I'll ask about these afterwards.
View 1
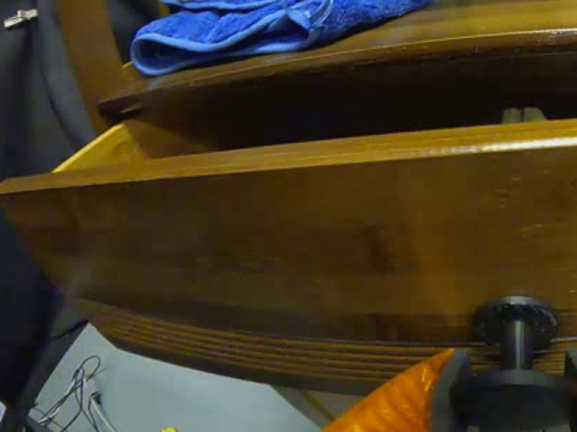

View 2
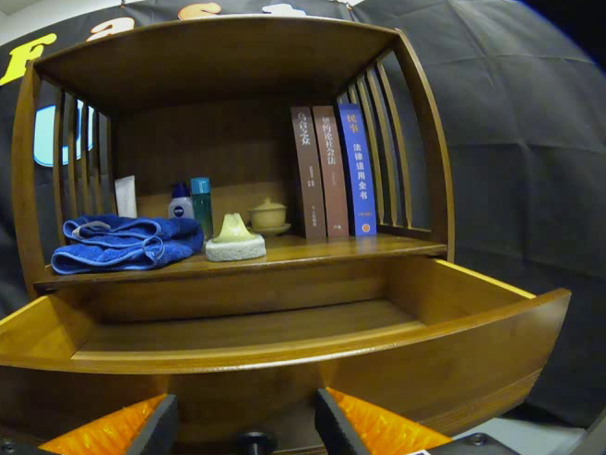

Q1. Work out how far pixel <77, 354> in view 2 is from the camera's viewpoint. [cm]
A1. Roughly 27.2 cm.

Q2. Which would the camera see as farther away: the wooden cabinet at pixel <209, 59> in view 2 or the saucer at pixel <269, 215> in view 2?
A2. The saucer.

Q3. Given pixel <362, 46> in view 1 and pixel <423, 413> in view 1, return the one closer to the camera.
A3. Pixel <423, 413> in view 1.

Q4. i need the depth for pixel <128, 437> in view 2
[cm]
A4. Roughly 6.9 cm.

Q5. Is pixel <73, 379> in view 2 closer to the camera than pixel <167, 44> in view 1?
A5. Yes.

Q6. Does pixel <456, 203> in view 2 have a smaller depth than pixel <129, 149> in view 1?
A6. No.

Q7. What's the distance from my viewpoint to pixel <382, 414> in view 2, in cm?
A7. Roughly 9.7 cm.

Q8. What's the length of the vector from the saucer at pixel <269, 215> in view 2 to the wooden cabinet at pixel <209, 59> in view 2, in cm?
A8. Roughly 34.8 cm.

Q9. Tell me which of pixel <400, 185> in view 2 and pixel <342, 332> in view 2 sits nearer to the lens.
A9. Pixel <342, 332> in view 2.

